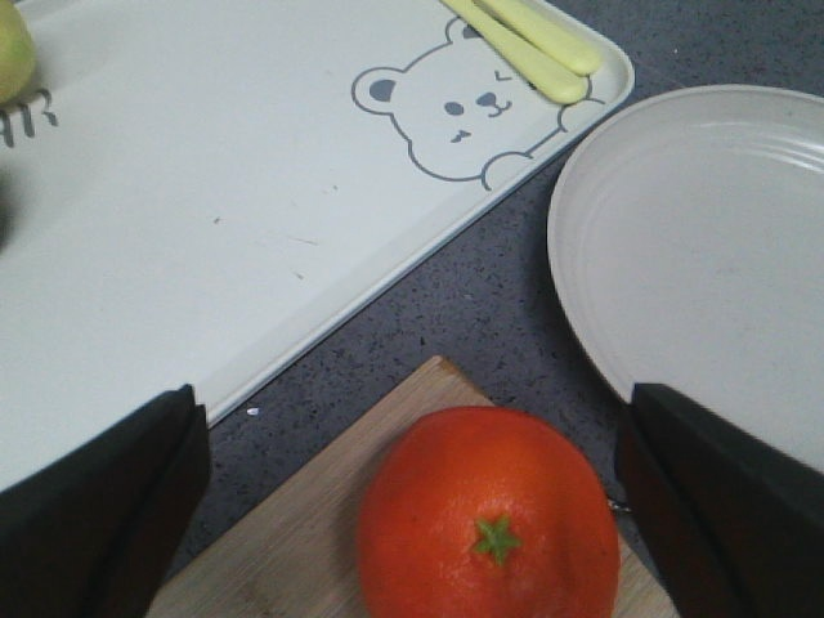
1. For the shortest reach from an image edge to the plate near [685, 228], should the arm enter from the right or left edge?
right
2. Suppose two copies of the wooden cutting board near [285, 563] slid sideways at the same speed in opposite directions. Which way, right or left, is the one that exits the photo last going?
right
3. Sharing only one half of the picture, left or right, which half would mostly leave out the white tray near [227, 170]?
right
